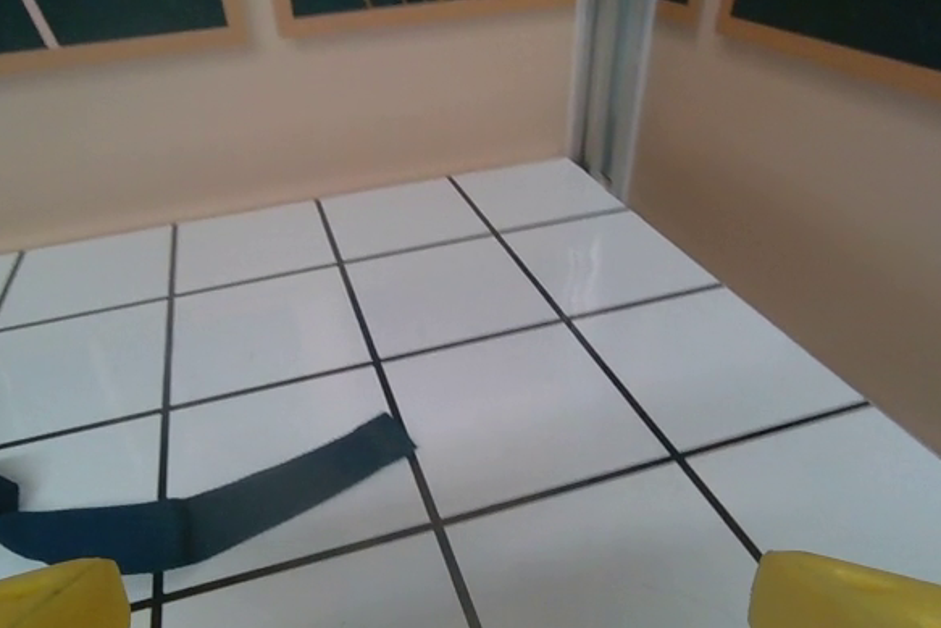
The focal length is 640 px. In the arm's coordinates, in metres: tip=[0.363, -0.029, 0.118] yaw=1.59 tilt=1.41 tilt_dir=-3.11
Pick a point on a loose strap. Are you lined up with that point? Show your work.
Loose strap: at (217, 502)
Spot straight below the gripper: below the picture
Gap right in the picture ≈ -0.090 m
Gap up in the picture ≈ 0.112 m
Picture right, in the arm's axes = (cos(yaw), sin(yaw)) = (cos(1.59), sin(1.59)) = (-0.019, 1.000)
Picture up, in the arm's axes = (-sin(yaw), cos(yaw)) = (-1.000, -0.019)
Move = gap right * picture right + gap up * picture up = -0.090 * (-0.019, 1.000) + 0.112 * (-1.000, -0.019) = (-0.110, -0.092) m
New position = tip + move = (0.363, -0.029) + (-0.110, -0.092) = (0.253, -0.121) m
Distance to move = sqrt((-0.110)^2 + (-0.092)^2) = 0.143 m
Lined up (within 0.02 m)? 0.143 >= 0.02, so no
